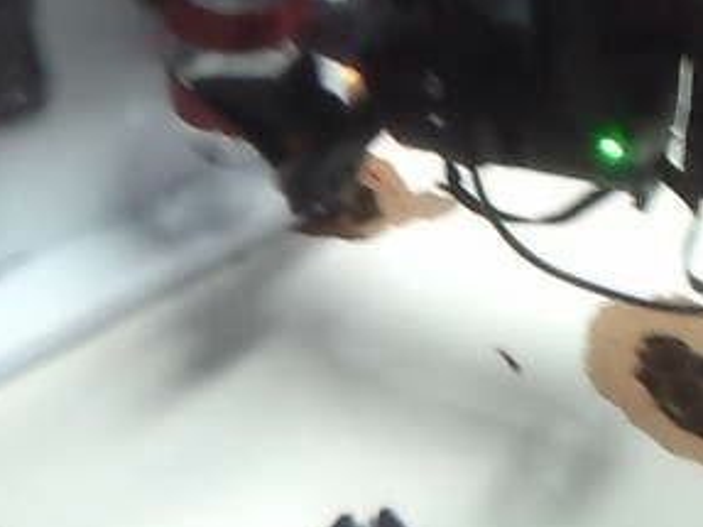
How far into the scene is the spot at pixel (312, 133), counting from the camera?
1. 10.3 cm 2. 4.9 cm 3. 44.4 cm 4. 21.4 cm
3.
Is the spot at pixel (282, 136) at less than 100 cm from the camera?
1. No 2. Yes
2.
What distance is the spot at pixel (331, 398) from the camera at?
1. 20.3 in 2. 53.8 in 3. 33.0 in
1.
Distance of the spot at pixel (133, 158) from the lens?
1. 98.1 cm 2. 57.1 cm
2.
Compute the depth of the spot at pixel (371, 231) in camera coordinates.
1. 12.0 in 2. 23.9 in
2.
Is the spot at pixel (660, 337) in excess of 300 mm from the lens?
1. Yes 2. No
1.
